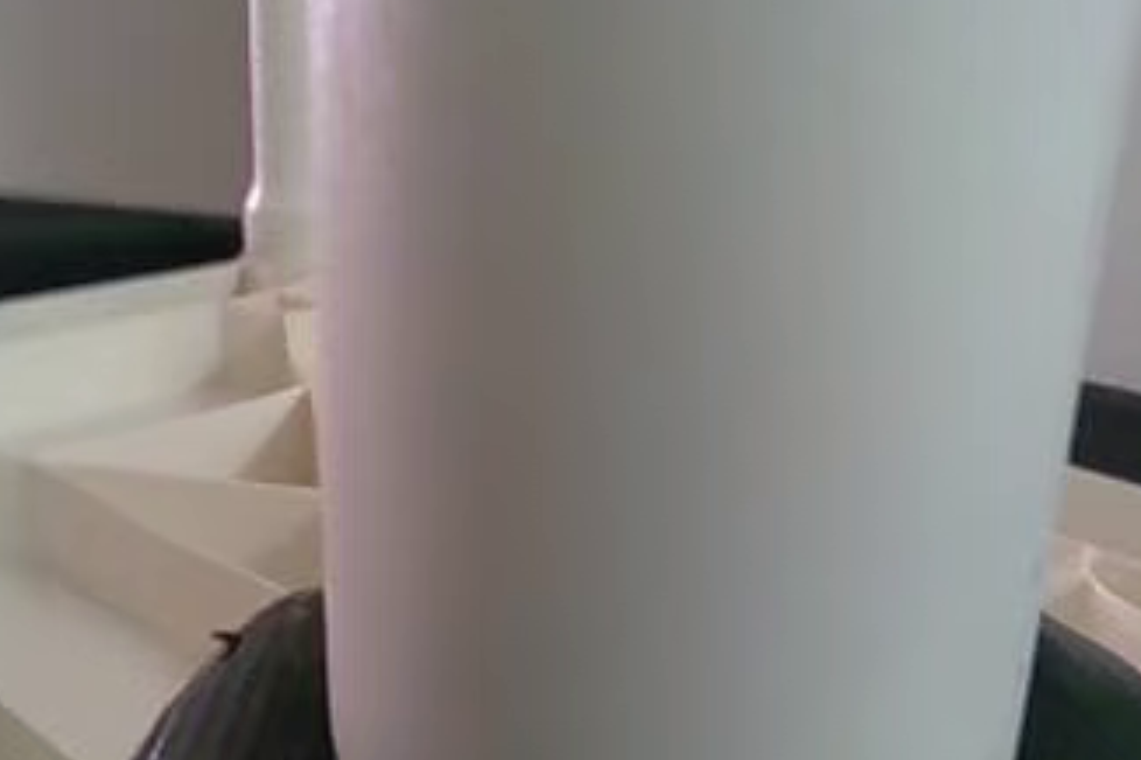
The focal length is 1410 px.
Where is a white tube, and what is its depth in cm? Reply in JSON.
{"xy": [729, 12], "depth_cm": 5.3}
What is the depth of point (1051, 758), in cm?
6.8
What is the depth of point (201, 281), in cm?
57.6
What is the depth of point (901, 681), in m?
0.061
